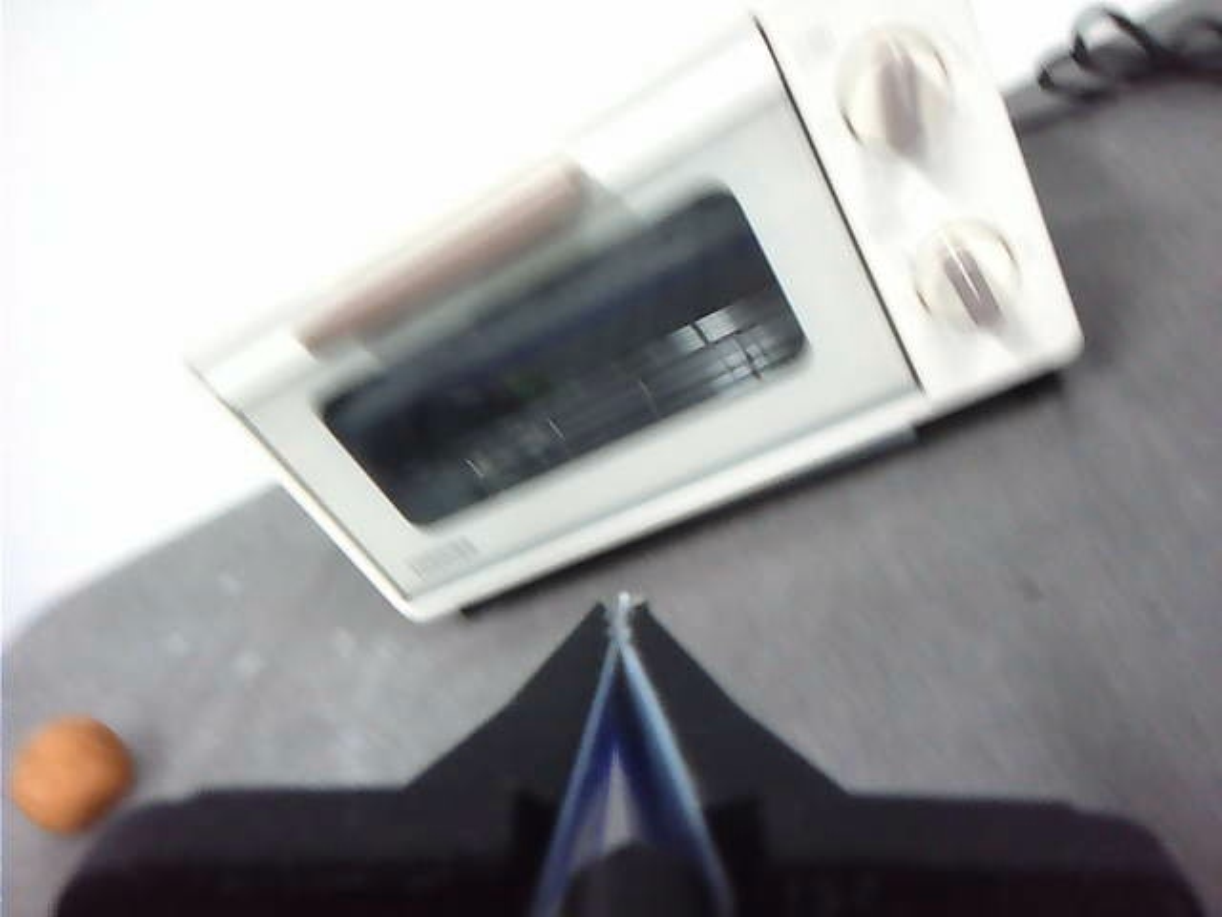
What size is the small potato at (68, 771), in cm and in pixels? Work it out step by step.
True size ≈ 7.2 cm
Opposite edges: (30, 733), (110, 813)
Size in pixels = √((110 - 30)² + (813 - 733)²) = 113 px
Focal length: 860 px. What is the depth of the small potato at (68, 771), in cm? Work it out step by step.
Distance from the camera = focal length × true size / size in pixels = 860 × 7.2 / 113 = 54.8 cm
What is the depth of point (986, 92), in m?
0.304
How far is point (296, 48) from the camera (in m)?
0.717
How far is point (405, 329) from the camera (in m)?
0.380
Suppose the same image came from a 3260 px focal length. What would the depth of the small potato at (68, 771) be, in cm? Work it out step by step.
Distance from the camera = focal length × true size / size in pixels = 3260 × 7.2 / 113 = 207.7 cm
